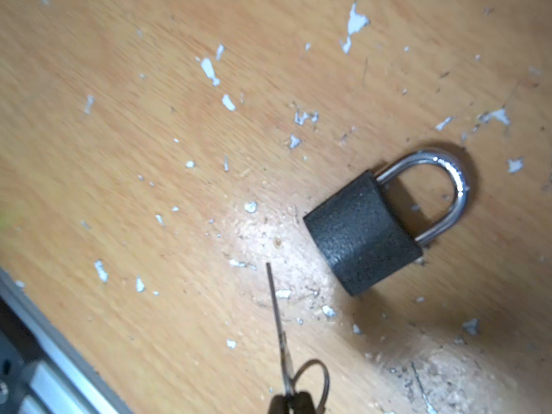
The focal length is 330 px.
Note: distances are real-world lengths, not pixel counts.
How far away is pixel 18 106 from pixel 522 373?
255 millimetres

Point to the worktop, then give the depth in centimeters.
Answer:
(66, 113), 17.0 centimeters

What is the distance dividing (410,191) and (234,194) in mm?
69

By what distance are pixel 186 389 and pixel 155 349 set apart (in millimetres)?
24

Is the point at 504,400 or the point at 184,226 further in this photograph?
the point at 184,226

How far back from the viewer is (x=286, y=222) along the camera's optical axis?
0.424ft

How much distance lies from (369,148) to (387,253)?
0.035 metres

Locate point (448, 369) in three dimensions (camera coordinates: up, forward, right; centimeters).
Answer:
(-5.4, 11.0, 6.1)

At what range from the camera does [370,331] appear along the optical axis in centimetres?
12.0

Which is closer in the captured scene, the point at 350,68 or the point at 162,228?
the point at 350,68

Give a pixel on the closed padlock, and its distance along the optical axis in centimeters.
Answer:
[363, 240], 10.6 centimeters

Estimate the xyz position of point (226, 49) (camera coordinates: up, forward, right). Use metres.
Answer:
(0.058, 0.133, -0.019)

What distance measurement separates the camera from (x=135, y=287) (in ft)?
0.538

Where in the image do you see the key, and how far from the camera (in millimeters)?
(282, 350), 135 millimeters

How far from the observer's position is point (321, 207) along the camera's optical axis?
0.112 meters

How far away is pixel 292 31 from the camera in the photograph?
122mm

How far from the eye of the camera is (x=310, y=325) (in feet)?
0.423

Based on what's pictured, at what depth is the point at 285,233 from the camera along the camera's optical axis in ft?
0.426

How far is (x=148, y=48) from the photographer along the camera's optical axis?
147mm

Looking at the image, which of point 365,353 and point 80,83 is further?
point 80,83
